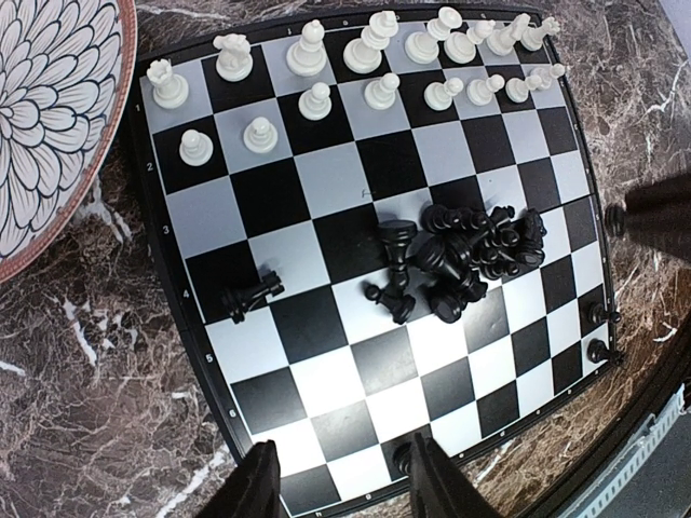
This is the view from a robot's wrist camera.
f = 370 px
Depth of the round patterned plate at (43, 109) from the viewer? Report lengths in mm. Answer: The z-distance from the camera to the round patterned plate at (43, 109) is 148 mm.
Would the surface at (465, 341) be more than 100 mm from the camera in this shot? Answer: yes
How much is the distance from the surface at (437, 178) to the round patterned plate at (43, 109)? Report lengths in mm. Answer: Between the surface at (437, 178) and the round patterned plate at (43, 109), the distance is 221 mm.
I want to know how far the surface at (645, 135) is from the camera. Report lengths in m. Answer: The surface at (645, 135) lies at roughly 0.249 m from the camera.
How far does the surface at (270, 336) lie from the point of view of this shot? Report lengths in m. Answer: Looking through the camera, the surface at (270, 336) is about 0.174 m away.
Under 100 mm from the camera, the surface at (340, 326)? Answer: no
